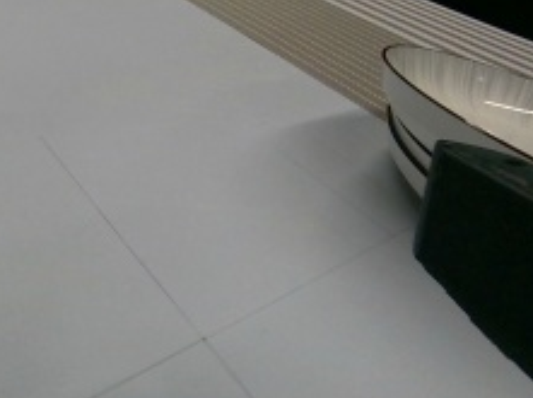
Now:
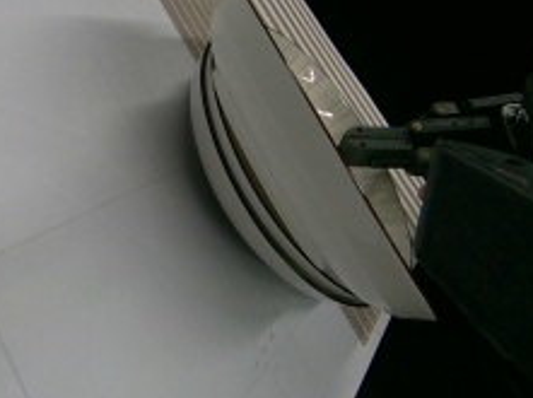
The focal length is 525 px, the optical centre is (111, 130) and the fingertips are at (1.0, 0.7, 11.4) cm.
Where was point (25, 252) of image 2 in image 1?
[259, 321]
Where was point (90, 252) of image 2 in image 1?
[330, 314]
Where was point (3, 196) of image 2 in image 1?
[225, 278]
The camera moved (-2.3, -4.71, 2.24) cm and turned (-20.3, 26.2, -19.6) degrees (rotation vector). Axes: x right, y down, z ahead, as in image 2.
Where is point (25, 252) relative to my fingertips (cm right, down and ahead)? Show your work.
In image 1: (259, 321)
Lens distortion: small
Without the rotation = (259, 321) rotated by (20.3, -26.2, 19.6) degrees = (-23, 123)
Parallax in y = 123 − 252 = -129 px
Pixels from centre = 123 − 130 = -7 px
Depth = (focal length × move down − pixels from centre × move ahead) / parallax = (525 × (-4.71) − (-7) × 2.24) / (-129) = (-2472.75 − (-15.68)) / (-129) = -2457.07 / (-129) = 19.0 cm
Right of the camera = (x − centre x) × depth / focal length = (25 − 111) × 19.0 / 525 = -3.1 cm
Down from the camera = (y − centre y) × depth / focal length = (252 − 130) × 19.0 / 525 = 4.4 cm
From the fingertips = (right, down, depth) − fingertips = (-3.1, 4.4, 19.0) − (1.0, 0.7, 11.4) = (-4.1, 3.7, 7.6) cm
If I closed now, would that point be between the fingertips? no
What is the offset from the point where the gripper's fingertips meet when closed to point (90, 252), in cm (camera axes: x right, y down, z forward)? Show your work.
In image 1: (330, 314)
Lens distortion: small
Without the rotation = (330, 314) rotated by (20.3, -26.2, 19.6) degrees = (40, 133)
Parallax in y = 133 − 252 = -119 px
Pixels from centre = 133 − 130 = 3 px
Depth = (focal length × move down − pixels from centre × move ahead) / parallax = (525 × (-4.71) − 3 × 2.24) / (-119) = (-2472.75 − 6.72) / (-119) = -2479.47 / (-119) = 20.8 cm
Right of the camera = (x − centre x) × depth / focal length = (90 − 111) × 20.8 / 525 = -0.8 cm
Down from the camera = (y − centre y) × depth / focal length = (252 − 130) × 20.8 / 525 = 4.8 cm
From the fingertips = (right, down, depth) − fingertips = (-0.8, 4.8, 20.8) − (1.0, 0.7, 11.4) = (-1.8, 4.1, 9.4) cm
If I closed now, would that point be between the fingertips? no
